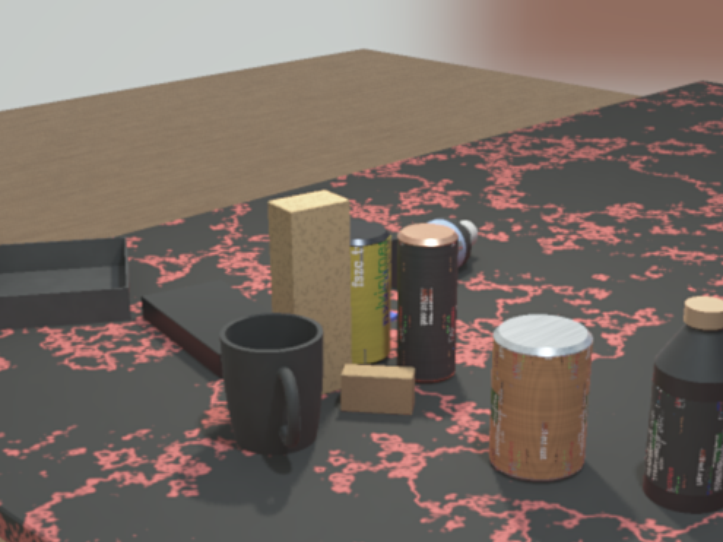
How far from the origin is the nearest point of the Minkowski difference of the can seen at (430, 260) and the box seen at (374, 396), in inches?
1.5in

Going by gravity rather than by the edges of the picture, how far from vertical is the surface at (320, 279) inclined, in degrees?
0°

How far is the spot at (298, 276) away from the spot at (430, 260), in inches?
4.5in

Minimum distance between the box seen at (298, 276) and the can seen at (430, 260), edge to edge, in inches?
1.8in

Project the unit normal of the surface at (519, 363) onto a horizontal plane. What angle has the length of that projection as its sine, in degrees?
90°

